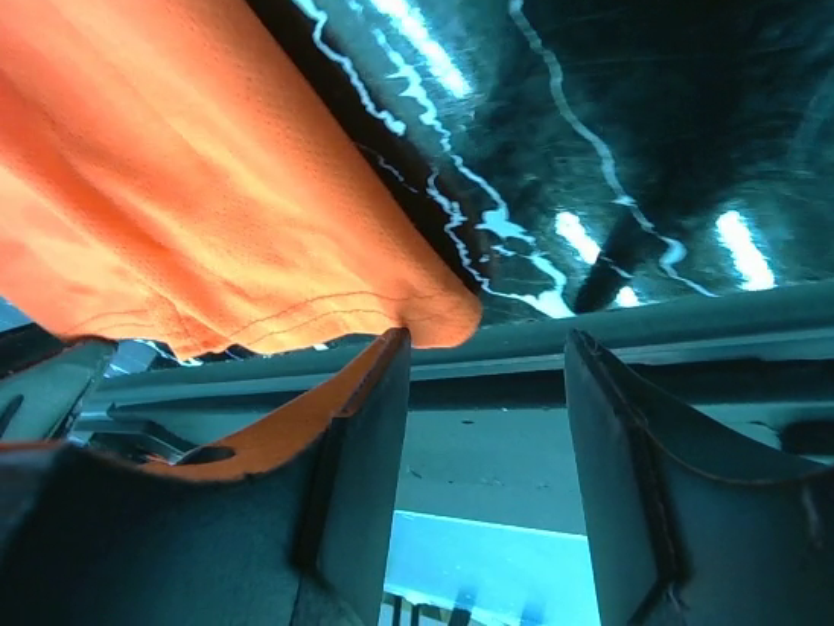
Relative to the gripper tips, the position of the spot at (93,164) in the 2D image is higher.
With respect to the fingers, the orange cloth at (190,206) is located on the left.
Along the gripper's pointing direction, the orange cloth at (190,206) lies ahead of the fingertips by 2.6 cm.
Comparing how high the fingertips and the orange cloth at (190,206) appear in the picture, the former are lower.
